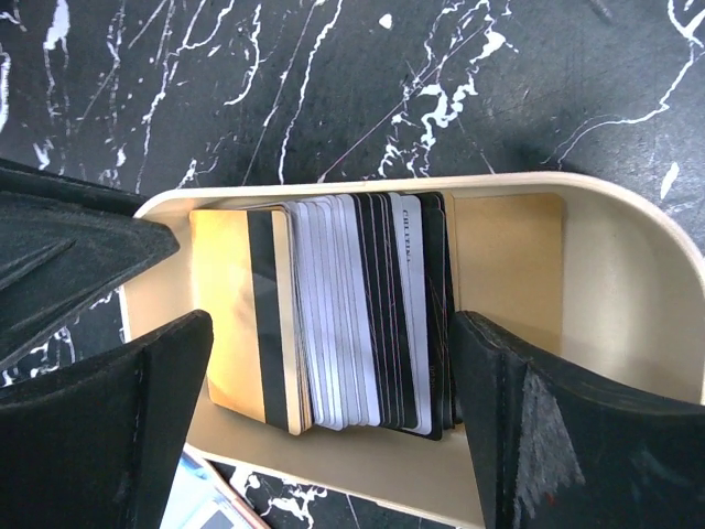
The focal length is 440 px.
I need to center on the tan tray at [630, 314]. Shift left or right?
Answer: right
